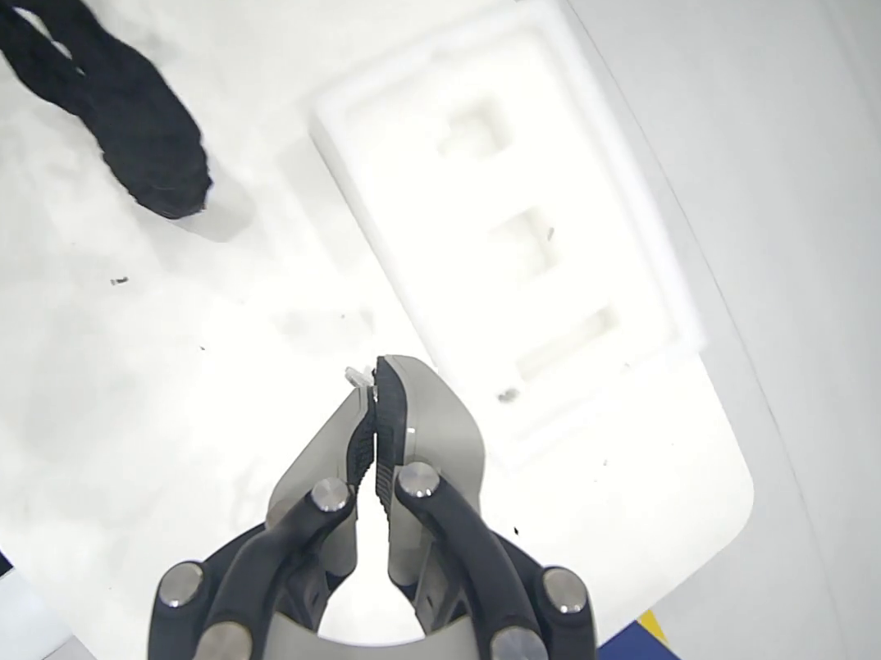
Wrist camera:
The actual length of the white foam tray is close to 30.6 centimetres.
